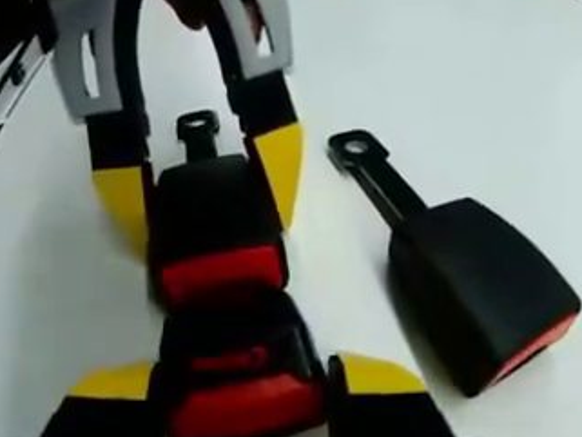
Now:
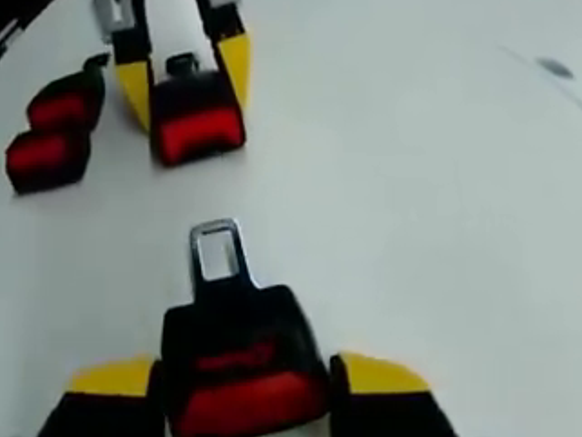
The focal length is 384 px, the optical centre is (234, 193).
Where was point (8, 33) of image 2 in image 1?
[22, 49]
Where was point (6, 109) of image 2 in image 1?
[50, 197]
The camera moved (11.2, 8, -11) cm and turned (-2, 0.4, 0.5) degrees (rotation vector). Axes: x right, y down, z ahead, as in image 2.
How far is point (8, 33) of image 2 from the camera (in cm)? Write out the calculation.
Match in image 1: (22, 49)
Lens distortion: too large to triangulate
Depth by eye ≈ 77.6 cm
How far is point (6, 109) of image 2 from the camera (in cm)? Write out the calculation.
Match in image 1: (50, 197)
Lens distortion: too large to triangulate
Depth by eye ≈ 32.5 cm
